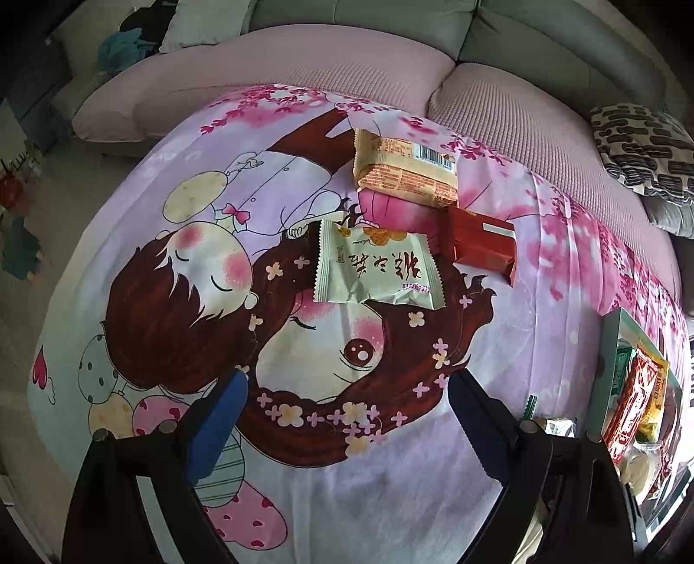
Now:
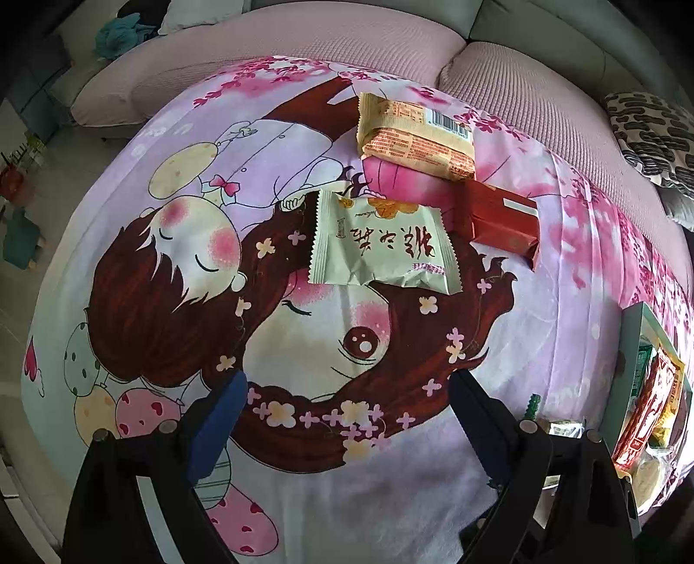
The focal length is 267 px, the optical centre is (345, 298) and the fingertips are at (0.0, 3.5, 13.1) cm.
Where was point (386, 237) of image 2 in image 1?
[379, 262]
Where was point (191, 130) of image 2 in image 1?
[201, 157]
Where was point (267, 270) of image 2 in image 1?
[277, 290]
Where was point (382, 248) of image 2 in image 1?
[376, 271]
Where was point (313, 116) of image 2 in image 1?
[313, 149]
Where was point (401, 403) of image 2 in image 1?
[394, 404]
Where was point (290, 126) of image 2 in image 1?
[293, 159]
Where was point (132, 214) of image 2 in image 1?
[148, 235]
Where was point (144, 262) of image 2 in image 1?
[161, 281]
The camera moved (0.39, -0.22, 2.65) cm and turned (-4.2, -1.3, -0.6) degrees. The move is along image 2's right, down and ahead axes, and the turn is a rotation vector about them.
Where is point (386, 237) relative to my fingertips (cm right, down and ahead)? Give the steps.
Same point in image 1: (379, 262)
Lens distortion: small
Without the rotation = (379, 262) rotated by (4.2, 1.3, 0.6) degrees = (386, 242)
Parallax in y = 242 - 237 = 5 px, too small to triangulate
Estimated depth ≈ 15.4 cm
Right of the camera = (x - centre x) · depth / focal length = (386 - 345) · 15.4 / 267 = 2.4 cm
Down from the camera = (y - centre y) · depth / focal length = (237 - 298) · 15.4 / 267 = -3.5 cm
Offset = (right, down, depth) - fingertips = (2.4, -3.5, 15.4) - (0.0, 3.5, 13.1) = (2.4, -7.0, 2.3) cm
Would the fingertips close on that exact spot? no
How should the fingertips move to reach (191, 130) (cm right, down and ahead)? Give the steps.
Same point in image 1: (201, 157)
Lens distortion: too large to triangulate
Estimated depth ≈ 19.3 cm
Right of the camera ≈ -15.3 cm
Down from the camera ≈ -16.7 cm
Offset = (right, down, depth) - fingertips = (-15.3, -16.7, 19.3) - (0.0, 3.5, 13.1) = (-15.3, -20.2, 6.2) cm
Would the fingertips close on that exact spot? no
